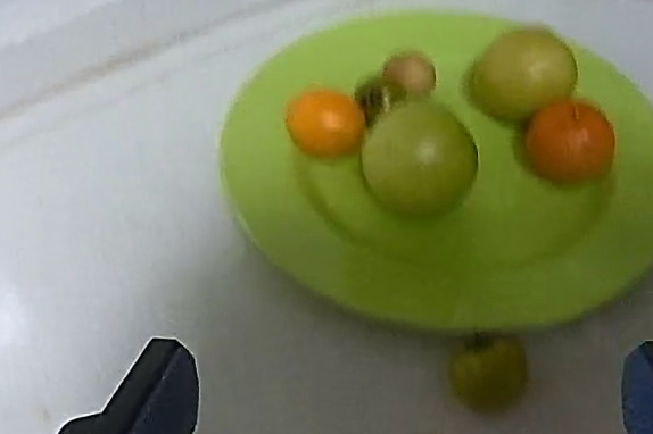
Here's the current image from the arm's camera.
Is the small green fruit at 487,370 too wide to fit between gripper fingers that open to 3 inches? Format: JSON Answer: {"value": false}
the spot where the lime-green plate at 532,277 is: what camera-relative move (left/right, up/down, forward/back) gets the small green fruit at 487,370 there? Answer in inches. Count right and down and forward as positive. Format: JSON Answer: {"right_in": 0.9, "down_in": -1.0, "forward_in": 1.7}
